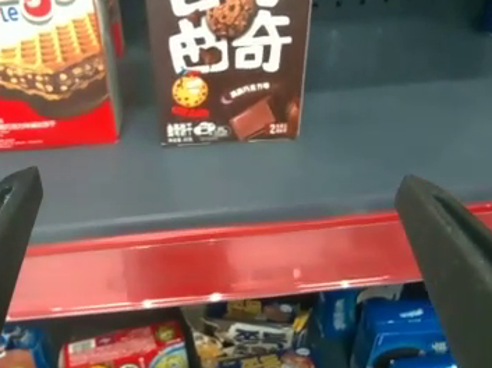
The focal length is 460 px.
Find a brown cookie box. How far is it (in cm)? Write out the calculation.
Position in the image: (233, 42)
Opposite edges: (152, 51), (305, 51)
Apparent size = 305 - 152 = 153 px
True size ≈ 8.9 cm
Distance from the camera = focal length * true size / apparent size = 460 * 8.9 / 153 = 26.8 cm
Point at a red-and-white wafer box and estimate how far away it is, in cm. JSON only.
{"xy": [22, 41], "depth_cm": 26.6}
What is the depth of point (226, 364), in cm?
47.3
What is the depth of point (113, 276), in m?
0.252
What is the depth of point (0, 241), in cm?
10.0
